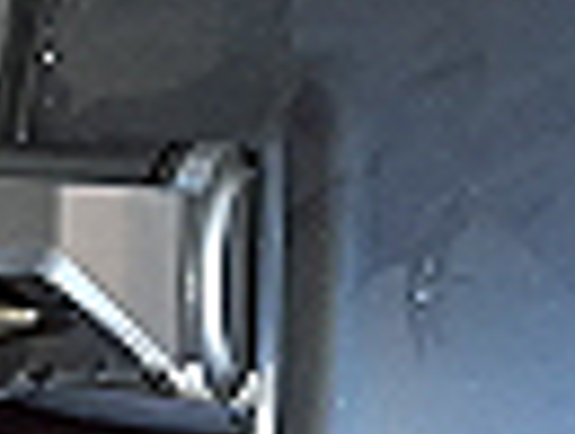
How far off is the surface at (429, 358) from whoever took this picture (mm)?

The z-distance from the camera to the surface at (429, 358) is 392 millimetres.

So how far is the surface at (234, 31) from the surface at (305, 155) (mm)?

The 3D distance between the surface at (234, 31) and the surface at (305, 155) comes to 117 millimetres.

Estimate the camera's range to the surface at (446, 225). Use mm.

The range from the camera to the surface at (446, 225) is 398 millimetres.

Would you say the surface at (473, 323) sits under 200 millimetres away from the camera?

No

